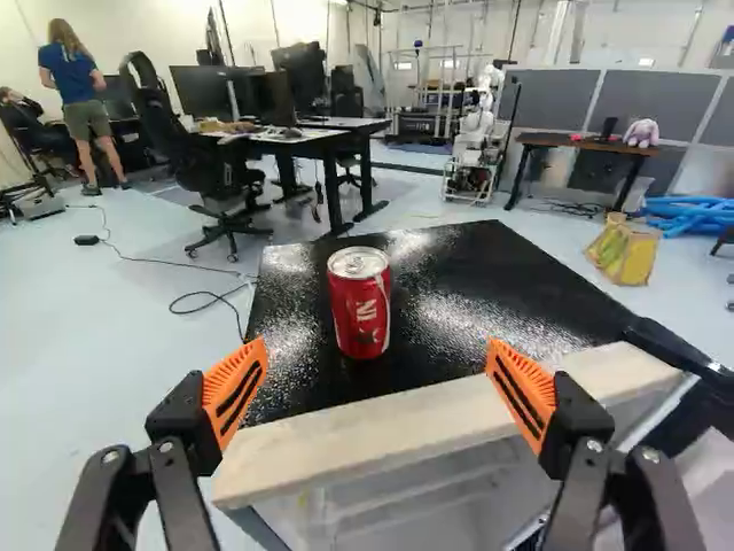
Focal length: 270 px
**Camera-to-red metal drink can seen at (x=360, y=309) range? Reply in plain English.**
In camera coordinates, the red metal drink can seen at (x=360, y=309) has a depth of 26 cm.

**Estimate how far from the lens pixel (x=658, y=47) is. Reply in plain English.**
Looking through the camera, pixel (x=658, y=47) is about 501 cm away.

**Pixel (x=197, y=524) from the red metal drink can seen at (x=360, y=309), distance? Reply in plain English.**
Going straight from pixel (x=197, y=524) to the red metal drink can seen at (x=360, y=309) covers 19 cm.

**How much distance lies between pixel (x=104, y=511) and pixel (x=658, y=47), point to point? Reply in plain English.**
The direct distance between pixel (x=104, y=511) and pixel (x=658, y=47) works out to 884 cm.

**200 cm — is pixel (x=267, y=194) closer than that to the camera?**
No

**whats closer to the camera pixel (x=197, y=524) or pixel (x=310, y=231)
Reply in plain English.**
Checking pixel (x=197, y=524) against pixel (x=310, y=231), the one with less depth is pixel (x=197, y=524).

